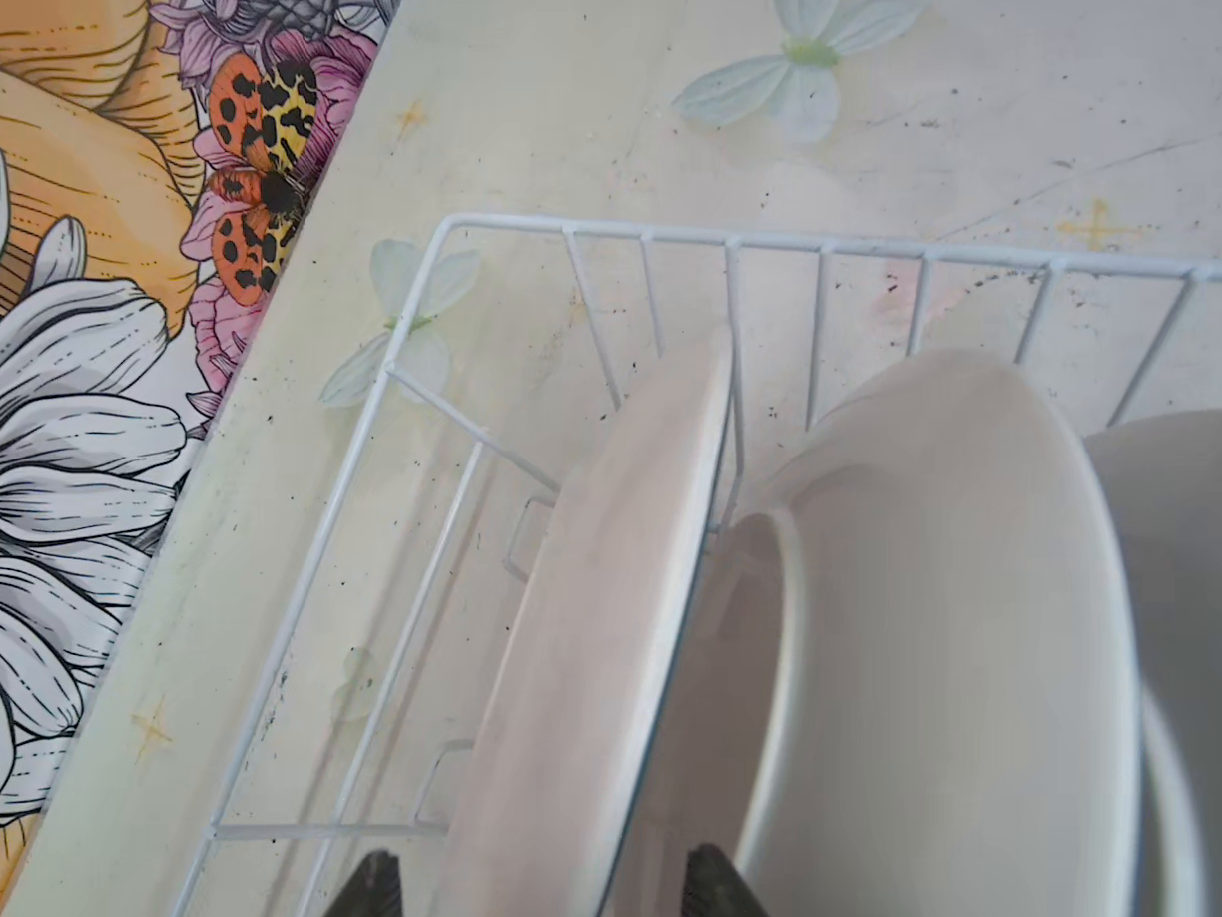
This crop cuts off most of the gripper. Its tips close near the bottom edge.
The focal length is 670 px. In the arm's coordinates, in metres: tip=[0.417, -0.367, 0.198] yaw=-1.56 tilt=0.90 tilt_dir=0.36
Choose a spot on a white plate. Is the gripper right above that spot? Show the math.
White plate: at (930, 765)
Going straight down, the gripper lands at: (542, 896)
Gap right in the image ≈ 0.052 m
Gap up in the image ≈ 0.015 m
Image right, in the arm's axes = (cos(yaw), sin(yaw)) = (cos(-1.56), sin(-1.56)) = (0.011, -1.000)
Image up, in the arm's axes = (-sin(yaw), cos(yaw)) = (1.000, 0.011)
Move = gap right × image right + gap up × image up = 0.052 × (0.011, -1.000) + 0.015 × (1.000, 0.011) = (0.016, -0.052) m
Target = tip + move = (0.417, -0.367) + (0.016, -0.052) = (0.433, -0.419) m
Length of the move = √(0.016² + (-0.052)²) = 0.054 m
Lined up (within 0.02 m)? 0.054 ≥ 0.02, so no
